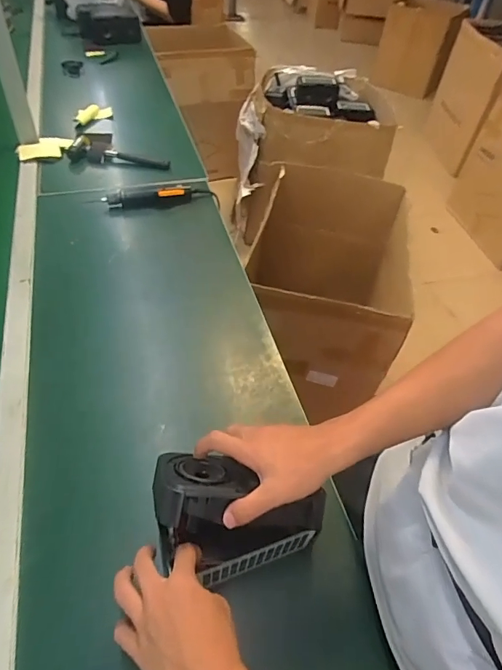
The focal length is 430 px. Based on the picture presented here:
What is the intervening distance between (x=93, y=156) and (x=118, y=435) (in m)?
0.742

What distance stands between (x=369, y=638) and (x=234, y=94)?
2.203 meters

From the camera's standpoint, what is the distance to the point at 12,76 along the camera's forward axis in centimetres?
104.8

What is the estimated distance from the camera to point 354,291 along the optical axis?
163.1cm

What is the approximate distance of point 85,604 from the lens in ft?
1.831

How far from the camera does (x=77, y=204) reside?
0.956 metres

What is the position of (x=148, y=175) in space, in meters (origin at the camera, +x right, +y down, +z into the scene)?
(-0.261, -0.402, 1.075)

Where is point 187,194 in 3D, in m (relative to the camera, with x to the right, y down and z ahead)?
(-0.150, -0.327, 0.995)

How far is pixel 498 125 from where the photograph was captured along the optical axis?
1933 mm

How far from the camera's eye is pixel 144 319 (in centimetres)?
79.2

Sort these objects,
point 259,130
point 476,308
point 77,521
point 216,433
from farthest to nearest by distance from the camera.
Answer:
1. point 476,308
2. point 259,130
3. point 77,521
4. point 216,433

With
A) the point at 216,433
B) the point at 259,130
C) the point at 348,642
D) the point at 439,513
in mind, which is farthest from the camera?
the point at 259,130

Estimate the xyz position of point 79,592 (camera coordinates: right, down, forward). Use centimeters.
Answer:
(-22.3, 33.3, 56.7)

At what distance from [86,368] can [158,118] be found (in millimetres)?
1457

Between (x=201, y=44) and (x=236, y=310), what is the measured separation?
187.0cm

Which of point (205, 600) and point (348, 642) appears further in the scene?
point (348, 642)

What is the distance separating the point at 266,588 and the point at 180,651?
24.4 centimetres

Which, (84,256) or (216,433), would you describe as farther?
(84,256)

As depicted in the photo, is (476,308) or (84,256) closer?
(84,256)

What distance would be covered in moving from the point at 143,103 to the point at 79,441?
154.6cm

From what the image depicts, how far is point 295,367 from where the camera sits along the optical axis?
1.133 m

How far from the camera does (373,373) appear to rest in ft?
3.672

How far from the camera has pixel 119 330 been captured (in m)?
0.775
